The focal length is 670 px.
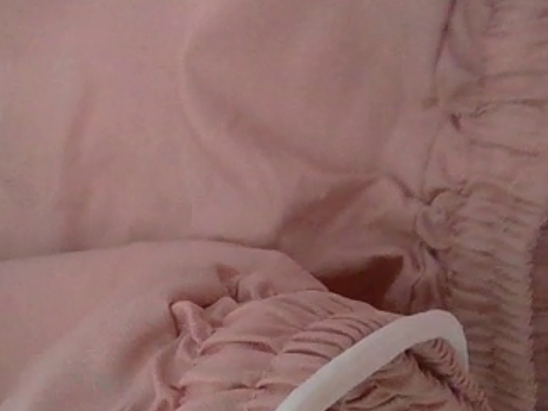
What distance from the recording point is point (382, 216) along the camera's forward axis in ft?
0.750

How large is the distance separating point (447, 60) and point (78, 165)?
18.5cm

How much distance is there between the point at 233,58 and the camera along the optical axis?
24.8 centimetres

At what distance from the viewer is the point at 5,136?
1.152 feet

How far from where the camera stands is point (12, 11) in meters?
0.334

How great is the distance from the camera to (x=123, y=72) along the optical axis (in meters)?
0.301

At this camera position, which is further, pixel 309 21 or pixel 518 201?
pixel 309 21

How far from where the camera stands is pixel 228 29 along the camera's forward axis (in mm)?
246

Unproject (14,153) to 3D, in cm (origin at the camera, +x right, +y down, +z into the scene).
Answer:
(-13.8, -2.7, 34.9)

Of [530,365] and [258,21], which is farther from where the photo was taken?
[258,21]

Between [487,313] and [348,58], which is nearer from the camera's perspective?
[487,313]

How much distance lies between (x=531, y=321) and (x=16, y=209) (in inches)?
10.47

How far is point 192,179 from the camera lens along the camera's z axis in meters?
0.276

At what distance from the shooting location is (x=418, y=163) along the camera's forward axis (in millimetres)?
223

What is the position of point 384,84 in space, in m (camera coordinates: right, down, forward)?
(0.036, -0.040, 0.228)

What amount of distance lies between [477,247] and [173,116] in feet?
0.452

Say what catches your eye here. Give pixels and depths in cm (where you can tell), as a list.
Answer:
- white drawstring (346, 372)
- bunched elastic waistband (516, 245): 20.2 cm

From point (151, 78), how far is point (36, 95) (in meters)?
0.080
